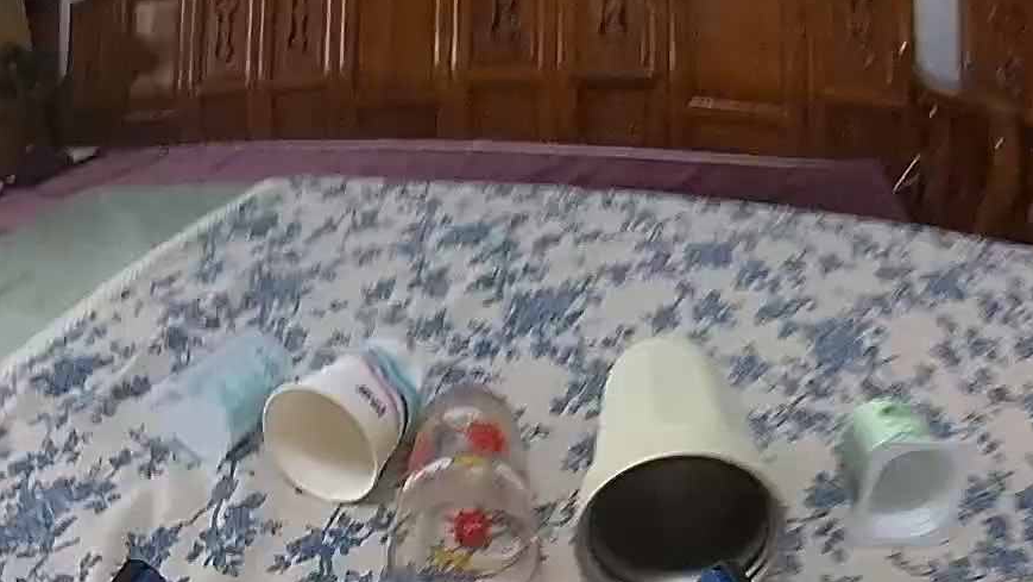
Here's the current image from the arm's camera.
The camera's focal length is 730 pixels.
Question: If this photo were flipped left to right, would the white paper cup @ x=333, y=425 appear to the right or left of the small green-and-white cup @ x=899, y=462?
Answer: right

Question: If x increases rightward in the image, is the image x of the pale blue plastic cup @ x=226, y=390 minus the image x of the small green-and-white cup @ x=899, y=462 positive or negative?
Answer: negative

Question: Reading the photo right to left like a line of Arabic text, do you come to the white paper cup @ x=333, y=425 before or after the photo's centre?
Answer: after

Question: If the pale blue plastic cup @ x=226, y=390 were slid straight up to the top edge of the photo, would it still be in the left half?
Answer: yes

